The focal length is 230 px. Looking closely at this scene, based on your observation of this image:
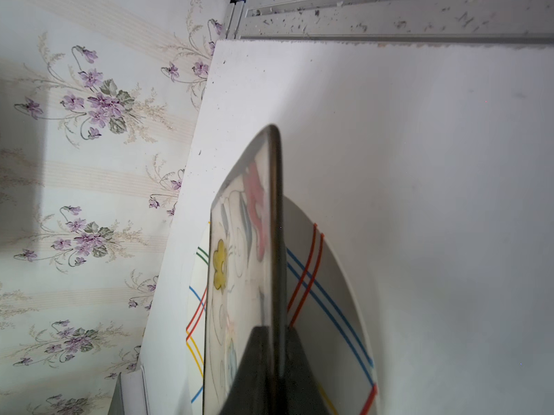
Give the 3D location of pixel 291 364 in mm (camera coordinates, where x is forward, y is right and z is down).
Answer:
(72, 4, 45)

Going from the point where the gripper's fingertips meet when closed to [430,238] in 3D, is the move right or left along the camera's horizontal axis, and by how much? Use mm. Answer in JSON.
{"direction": "right", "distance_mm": 79}

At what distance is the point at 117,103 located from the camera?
341 millimetres

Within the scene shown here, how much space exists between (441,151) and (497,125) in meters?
0.021

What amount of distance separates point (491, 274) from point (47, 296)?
1.971 ft

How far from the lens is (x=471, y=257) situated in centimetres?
10.7

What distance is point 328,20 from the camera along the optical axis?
19.3 cm

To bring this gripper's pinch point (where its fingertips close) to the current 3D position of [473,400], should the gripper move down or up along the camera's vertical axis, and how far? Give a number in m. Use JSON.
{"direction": "down", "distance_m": 0.027}

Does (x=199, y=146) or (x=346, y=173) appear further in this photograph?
(x=199, y=146)

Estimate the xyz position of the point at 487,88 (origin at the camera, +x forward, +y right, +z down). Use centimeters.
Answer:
(10.7, 9.4, -5.0)

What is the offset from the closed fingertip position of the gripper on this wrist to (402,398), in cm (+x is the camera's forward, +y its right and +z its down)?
(2.8, 6.7, 4.2)

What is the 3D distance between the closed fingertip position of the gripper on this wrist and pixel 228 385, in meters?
0.054

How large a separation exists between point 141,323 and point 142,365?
0.280 ft

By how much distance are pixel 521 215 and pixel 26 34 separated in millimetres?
468

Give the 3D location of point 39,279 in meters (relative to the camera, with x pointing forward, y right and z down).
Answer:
(0.386, -0.408, 0.115)

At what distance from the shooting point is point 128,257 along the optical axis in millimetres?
451

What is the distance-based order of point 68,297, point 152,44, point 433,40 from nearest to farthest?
point 433,40
point 152,44
point 68,297

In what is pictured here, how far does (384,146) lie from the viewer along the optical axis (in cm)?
13.8

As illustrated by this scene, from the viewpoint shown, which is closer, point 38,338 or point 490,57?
point 490,57

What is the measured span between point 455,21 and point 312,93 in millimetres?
88

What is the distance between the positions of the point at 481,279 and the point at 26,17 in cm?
46.9

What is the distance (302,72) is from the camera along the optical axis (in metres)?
0.193

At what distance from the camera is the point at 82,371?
51.0cm

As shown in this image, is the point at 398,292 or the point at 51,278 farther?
the point at 51,278

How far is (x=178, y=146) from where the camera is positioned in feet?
1.351

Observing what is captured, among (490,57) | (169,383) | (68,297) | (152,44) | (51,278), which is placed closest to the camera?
(490,57)

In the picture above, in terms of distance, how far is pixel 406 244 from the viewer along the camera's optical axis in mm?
126
